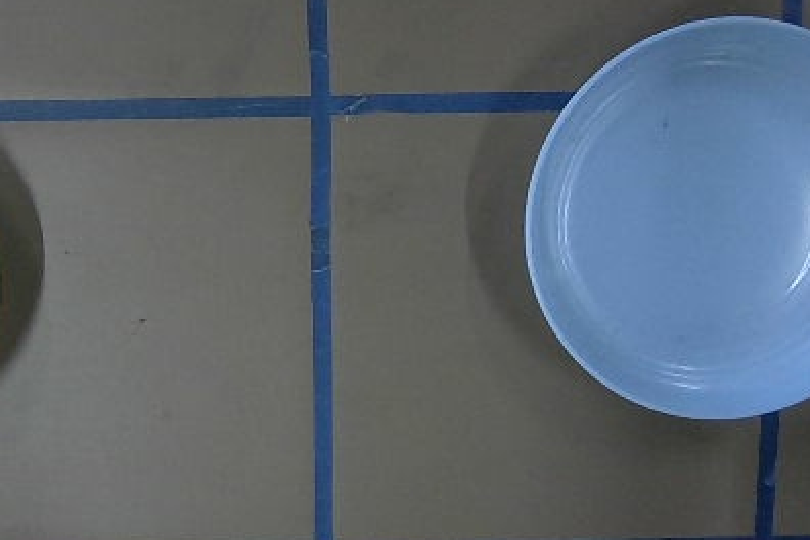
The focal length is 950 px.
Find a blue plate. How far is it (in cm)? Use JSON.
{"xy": [727, 215], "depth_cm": 48.9}
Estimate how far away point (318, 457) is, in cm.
50.9
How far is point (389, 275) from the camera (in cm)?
49.7
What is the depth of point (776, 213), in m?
0.49
